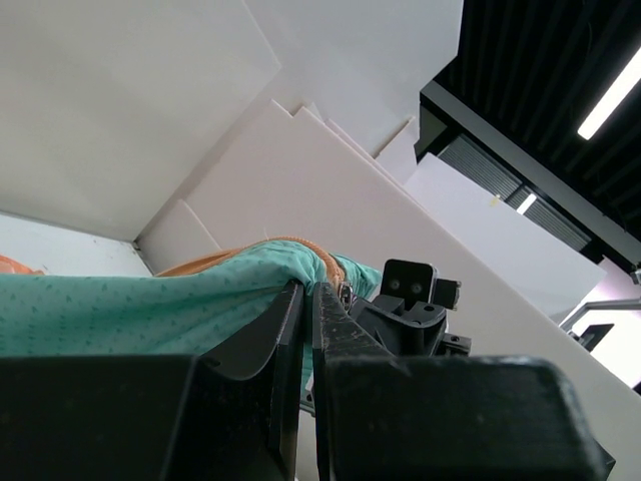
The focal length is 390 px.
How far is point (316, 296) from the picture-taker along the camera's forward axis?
124 millimetres

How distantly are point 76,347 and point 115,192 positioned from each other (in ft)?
2.424

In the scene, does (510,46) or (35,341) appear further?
(510,46)

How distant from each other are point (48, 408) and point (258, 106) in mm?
963

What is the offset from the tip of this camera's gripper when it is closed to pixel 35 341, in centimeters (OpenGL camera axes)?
(-10.6, -2.1, -0.1)

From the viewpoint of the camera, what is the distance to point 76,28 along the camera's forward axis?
0.547 metres

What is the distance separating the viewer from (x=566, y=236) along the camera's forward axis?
11.618 feet

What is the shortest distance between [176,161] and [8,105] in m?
0.332

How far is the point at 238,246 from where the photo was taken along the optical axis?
0.885 meters

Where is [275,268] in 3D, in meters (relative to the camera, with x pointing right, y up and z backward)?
(-0.017, -0.008, -0.140)

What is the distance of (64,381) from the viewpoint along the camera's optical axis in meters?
0.033

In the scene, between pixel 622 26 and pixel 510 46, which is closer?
pixel 622 26

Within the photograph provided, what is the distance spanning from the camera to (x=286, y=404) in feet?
0.276

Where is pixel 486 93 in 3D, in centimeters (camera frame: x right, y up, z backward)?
(145.8, 136.7, -348.6)

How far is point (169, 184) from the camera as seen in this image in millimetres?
893

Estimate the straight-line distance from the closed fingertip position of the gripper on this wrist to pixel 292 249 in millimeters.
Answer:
16

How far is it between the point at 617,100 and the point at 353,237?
7.912ft

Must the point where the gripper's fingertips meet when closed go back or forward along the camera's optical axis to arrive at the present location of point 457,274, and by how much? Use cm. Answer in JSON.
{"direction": "forward", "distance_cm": 59.9}

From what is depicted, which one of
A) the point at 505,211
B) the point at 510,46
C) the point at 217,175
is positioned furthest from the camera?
the point at 510,46

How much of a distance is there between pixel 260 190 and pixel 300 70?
315 millimetres

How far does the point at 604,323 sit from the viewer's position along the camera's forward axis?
175.5cm

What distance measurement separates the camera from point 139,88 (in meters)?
0.678

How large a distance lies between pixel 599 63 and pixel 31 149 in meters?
2.923

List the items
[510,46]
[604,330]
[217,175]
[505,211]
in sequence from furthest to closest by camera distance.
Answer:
[510,46] → [505,211] → [604,330] → [217,175]

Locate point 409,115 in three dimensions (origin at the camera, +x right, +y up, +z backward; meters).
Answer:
(0.350, 0.533, -1.597)

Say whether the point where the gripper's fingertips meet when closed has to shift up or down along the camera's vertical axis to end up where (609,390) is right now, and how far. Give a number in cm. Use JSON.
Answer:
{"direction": "down", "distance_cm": 22.7}

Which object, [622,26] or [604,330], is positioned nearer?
[604,330]
